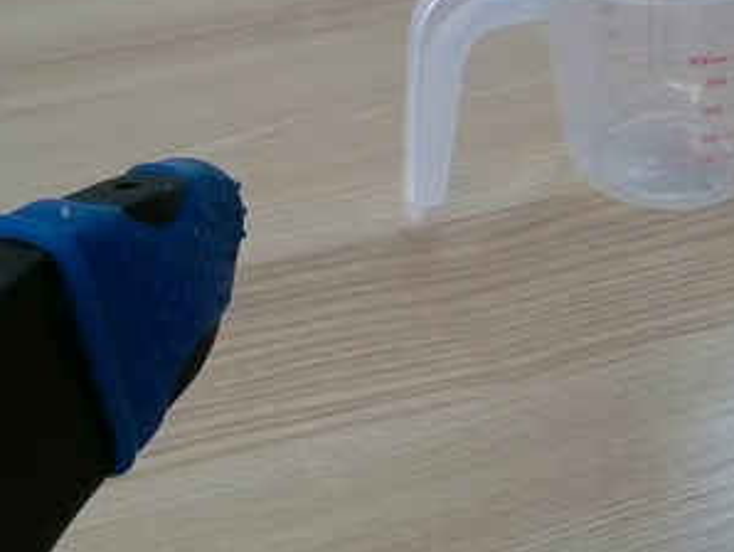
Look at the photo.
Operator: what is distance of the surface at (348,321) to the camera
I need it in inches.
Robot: Around 12.2 in.
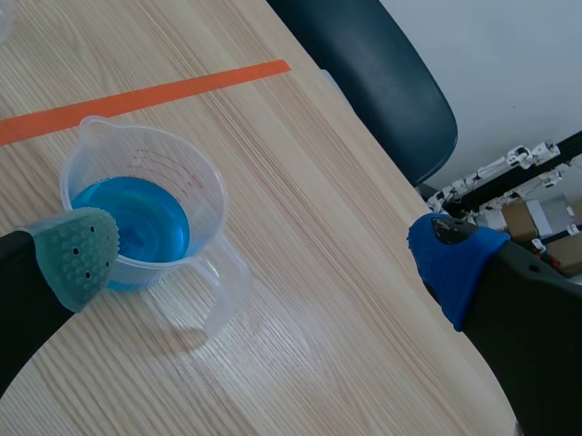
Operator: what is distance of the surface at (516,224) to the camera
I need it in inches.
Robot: Around 70.6 in.
